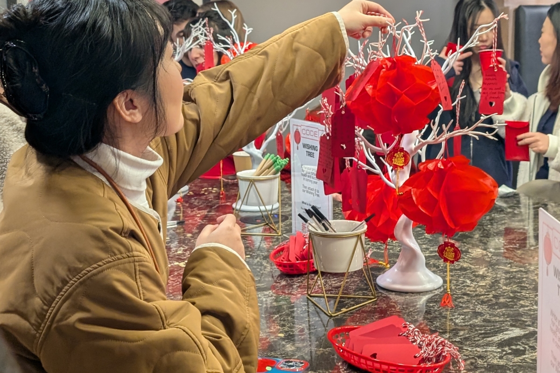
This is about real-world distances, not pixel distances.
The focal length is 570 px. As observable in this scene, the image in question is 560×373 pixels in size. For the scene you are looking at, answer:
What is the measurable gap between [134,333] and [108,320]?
35mm

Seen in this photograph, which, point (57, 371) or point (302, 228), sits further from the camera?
point (302, 228)

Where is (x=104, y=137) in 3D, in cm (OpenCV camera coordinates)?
(-23, -6, 74)

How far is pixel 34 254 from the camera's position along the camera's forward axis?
64 centimetres

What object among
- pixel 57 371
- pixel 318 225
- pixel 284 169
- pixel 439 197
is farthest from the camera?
pixel 284 169

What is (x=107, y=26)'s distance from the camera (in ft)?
2.27

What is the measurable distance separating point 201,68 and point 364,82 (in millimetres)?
1664

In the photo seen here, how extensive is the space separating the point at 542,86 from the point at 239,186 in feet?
6.36

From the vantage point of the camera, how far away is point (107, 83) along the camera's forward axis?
70 cm

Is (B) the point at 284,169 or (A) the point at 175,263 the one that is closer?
(A) the point at 175,263

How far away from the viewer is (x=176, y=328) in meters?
0.68

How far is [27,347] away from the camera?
25.6 inches

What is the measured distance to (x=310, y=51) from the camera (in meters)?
1.10

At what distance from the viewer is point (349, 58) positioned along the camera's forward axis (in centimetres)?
130

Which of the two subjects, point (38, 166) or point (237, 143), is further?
point (237, 143)

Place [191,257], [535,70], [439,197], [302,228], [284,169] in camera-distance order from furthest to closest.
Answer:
[535,70] → [284,169] → [302,228] → [439,197] → [191,257]

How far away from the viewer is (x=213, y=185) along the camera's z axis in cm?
237

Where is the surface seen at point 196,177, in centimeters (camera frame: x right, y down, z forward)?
(-17, -2, 115)

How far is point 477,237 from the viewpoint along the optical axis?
164cm

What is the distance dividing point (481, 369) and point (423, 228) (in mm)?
865

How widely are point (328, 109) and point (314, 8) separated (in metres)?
3.04

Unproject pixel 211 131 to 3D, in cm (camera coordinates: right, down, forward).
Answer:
(-13, -10, 108)

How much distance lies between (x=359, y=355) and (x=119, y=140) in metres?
0.51
